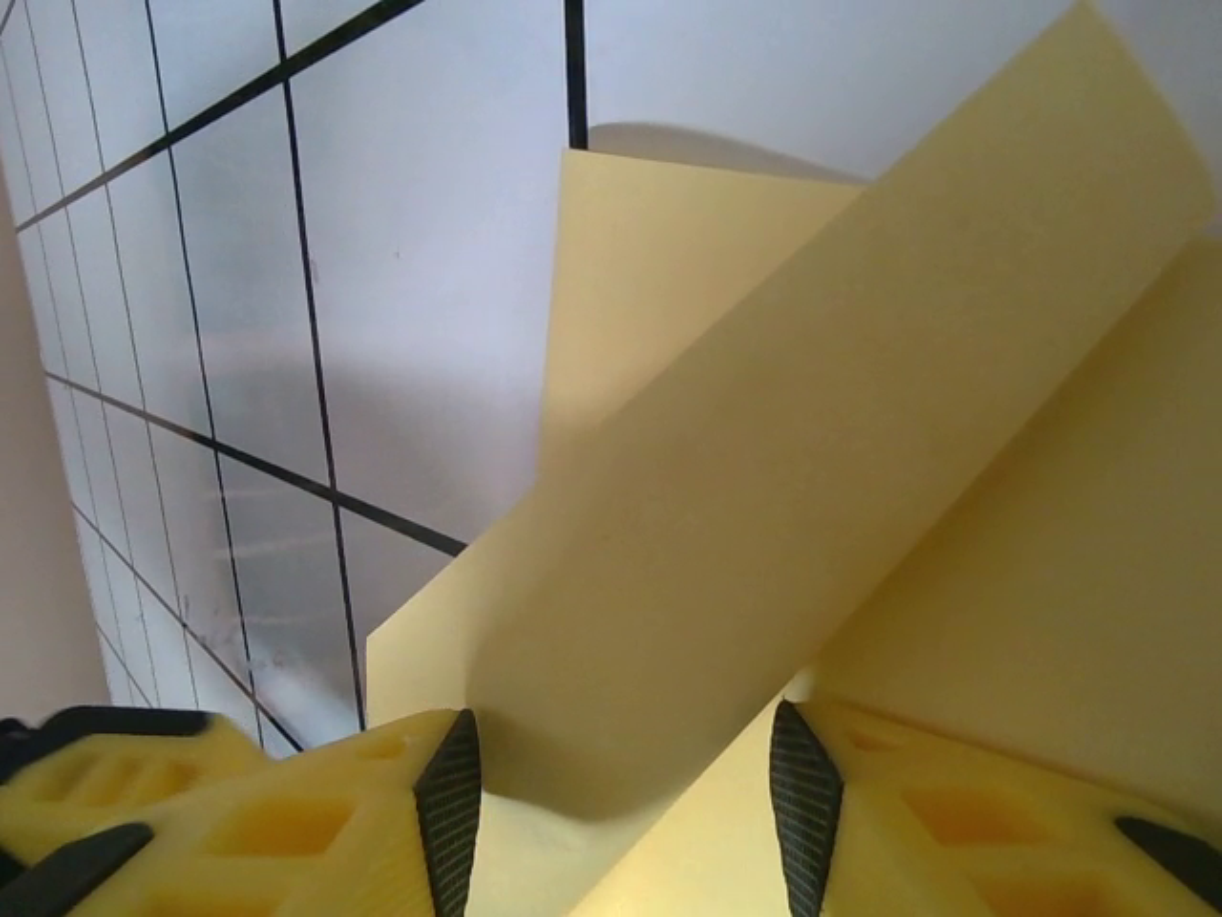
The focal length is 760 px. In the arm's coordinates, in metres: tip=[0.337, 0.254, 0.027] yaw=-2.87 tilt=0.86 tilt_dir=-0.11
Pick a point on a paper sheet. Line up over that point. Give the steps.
Paper sheet: pixel (625, 619)
Where the gripper would land: (627, 745)
Offset right in the image ~ 0.003 m
Offset up in the image ~ 0.018 m
Image right, in the arm's axes = (cos(yaw), sin(yaw)) = (cos(-2.87), sin(-2.87)) = (-0.963, -0.268)
Image up, in the arm's axes = (-sin(yaw), cos(yaw)) = (0.268, -0.963)
Move = offset right * image right + offset up * image up = 0.003 * (-0.963, -0.268) + 0.018 * (0.268, -0.963) = (0.002, -0.018) m
New position = tip + move = (0.337, 0.254) + (0.002, -0.018) = (0.339, 0.236) m
Distance to move = sqrt(0.002**2 + (-0.018)**2) = 0.018 m
Lined up to begin with (within 0.02 m)? 0.018 < 0.02, so yes
